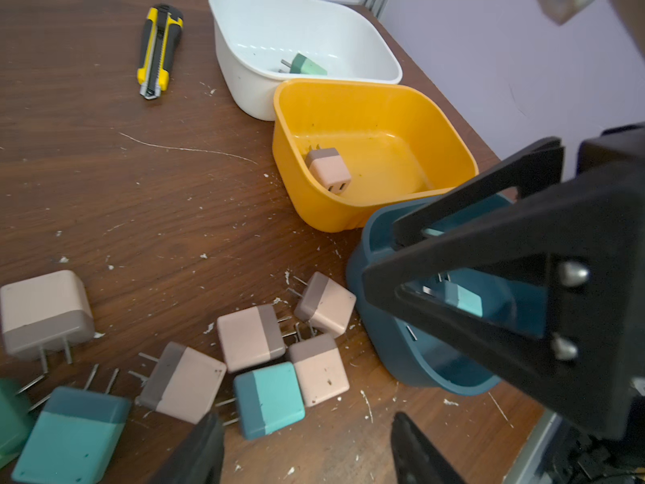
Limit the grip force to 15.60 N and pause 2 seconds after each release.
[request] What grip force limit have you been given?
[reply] 15.60 N
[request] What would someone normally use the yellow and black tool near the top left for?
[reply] It is a utility knife, normally used for cutting things like tape, packaging or card.
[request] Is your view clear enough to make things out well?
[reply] Yes, the light is adequate and the main objects are clear enough to make out.
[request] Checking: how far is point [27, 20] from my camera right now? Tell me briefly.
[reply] Close to 0.297 m.
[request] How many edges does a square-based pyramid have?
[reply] Eight edges
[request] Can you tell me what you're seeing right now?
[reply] I see pink and teal plugs with metal prongs scattered on a brown wood-grain table, beside white, yellow and blue bins that each hold a plug, with dark gripper parts in the foreground.
